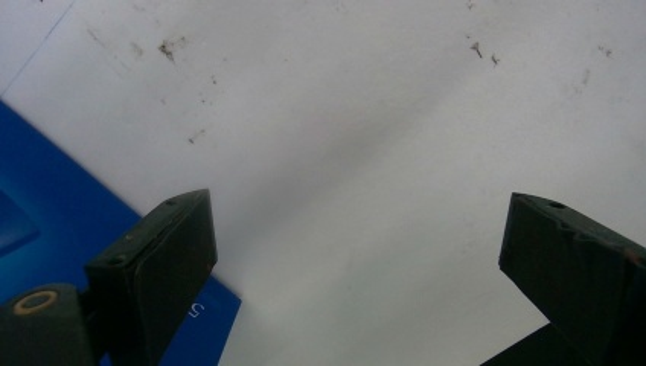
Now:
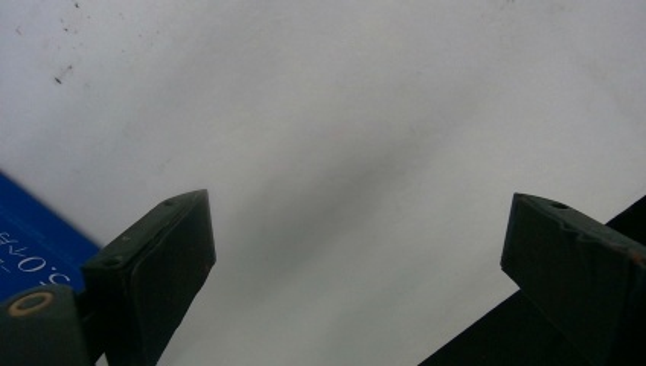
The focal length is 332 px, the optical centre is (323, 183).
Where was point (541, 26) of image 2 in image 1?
[603, 112]
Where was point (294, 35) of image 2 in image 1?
[395, 112]
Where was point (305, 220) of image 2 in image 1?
[386, 259]
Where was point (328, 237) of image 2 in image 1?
[403, 272]
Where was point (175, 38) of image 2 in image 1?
[294, 111]
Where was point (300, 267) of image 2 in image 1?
[377, 295]
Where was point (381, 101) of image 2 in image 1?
[461, 167]
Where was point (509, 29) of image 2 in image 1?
[576, 113]
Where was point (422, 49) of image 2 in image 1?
[501, 127]
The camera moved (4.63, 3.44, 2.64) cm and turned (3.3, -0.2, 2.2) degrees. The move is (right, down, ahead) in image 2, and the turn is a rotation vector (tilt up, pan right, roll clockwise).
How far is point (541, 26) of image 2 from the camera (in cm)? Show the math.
In image 1: (603, 112)
Lens distortion: small
With the camera's turn undone = (603, 112) rotated by (-3.3, 0.2, -2.2) degrees = (599, 121)
Disparity in y = 121 - 26 = 95 px
Pixels from centre = 121 - 183 = -62 px
Depth = (focal length * move down - pixels from centre * move ahead) / disparity = (332 * 3.44 - (-62) * 2.64) / 95 = (1142.08 - (-163.68)) / 95 = 1305.76 / 95 = 13.7 cm
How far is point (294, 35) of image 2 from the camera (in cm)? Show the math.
In image 1: (395, 112)
Lens distortion: small
With the camera's turn undone = (395, 112) rotated by (-3.3, 0.2, -2.2) degrees = (393, 129)
Disparity in x = 393 - 294 = 99 px
Pixels from centre = 393 - 323 = 70 px
Depth = (focal length * move right - pixels from centre * move ahead) / disparity = (332 * 4.63 - 70 * 2.64) / 99 = (1537.16 - 184.8) / 99 = 1352.36 / 99 = 13.7 cm
